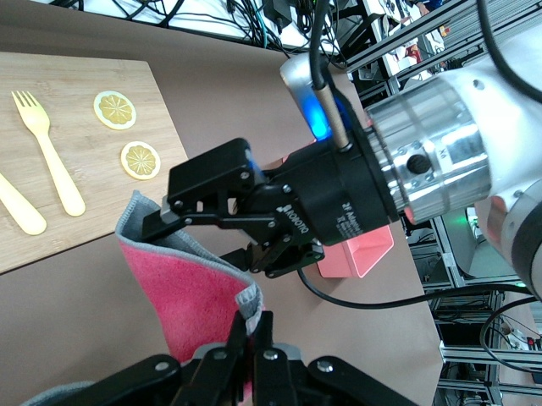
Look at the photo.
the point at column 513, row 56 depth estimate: 19.5 centimetres
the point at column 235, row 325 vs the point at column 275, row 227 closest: the point at column 235, row 325
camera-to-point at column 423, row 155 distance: 21.0 centimetres
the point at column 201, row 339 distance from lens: 17.6 centimetres
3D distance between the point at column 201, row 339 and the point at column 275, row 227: 10.0 centimetres
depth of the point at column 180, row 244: 21.3 centimetres
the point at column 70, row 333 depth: 37.6 centimetres
